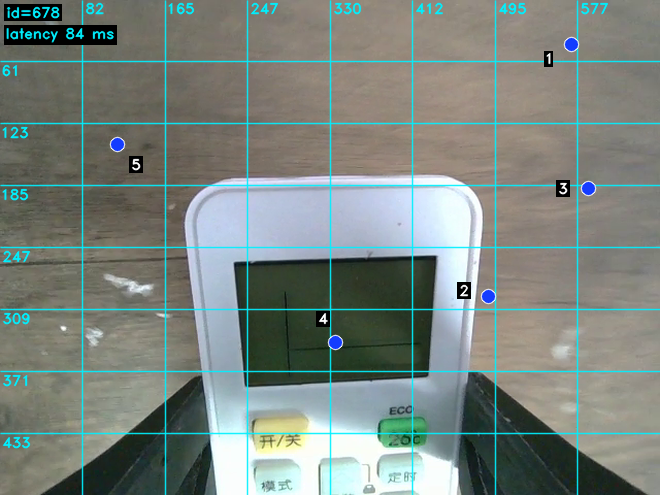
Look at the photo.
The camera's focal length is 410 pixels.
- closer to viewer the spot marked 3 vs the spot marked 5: The spot marked 5
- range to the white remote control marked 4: 0.08 meters
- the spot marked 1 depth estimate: 0.20 meters
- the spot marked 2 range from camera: 0.20 meters
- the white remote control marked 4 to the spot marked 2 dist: 0.15 meters
